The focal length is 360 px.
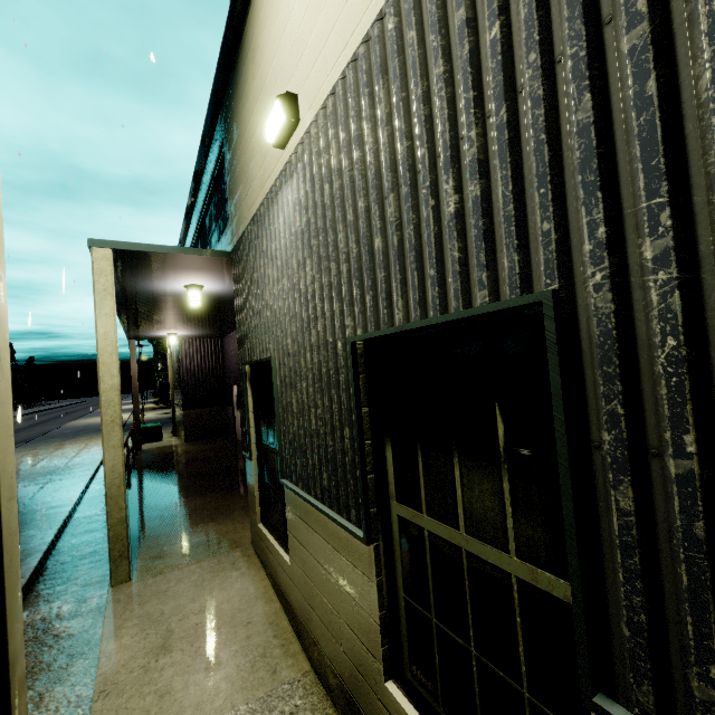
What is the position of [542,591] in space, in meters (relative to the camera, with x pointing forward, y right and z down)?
(1.65, 0.85, 1.08)

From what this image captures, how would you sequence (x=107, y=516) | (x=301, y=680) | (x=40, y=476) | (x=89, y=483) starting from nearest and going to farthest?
(x=301, y=680) < (x=107, y=516) < (x=89, y=483) < (x=40, y=476)

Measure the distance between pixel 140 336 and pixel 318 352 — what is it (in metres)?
14.7

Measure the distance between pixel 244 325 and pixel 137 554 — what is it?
426 centimetres

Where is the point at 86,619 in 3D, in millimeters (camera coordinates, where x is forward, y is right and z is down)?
(5000, -3789, 3664)

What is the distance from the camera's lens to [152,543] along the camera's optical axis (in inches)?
251

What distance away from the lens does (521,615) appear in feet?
5.76

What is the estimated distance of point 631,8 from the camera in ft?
3.67

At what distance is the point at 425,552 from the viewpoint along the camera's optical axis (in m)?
2.36

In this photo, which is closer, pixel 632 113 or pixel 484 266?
pixel 632 113

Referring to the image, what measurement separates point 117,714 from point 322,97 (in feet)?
19.4

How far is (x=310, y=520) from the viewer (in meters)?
3.68

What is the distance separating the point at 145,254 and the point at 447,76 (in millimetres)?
5450

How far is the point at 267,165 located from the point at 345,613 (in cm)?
473

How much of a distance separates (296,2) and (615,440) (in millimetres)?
4341

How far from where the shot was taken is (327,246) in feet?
9.85

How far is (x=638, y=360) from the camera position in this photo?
1153mm

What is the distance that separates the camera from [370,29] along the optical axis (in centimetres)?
232

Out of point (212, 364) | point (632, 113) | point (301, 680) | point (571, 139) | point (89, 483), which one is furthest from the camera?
point (212, 364)

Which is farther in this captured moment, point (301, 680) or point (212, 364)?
point (212, 364)

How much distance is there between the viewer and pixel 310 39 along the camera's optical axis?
121 inches

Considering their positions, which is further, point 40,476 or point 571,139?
point 40,476

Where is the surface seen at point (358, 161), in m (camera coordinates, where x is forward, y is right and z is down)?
(2.53, 0.00, -1.39)
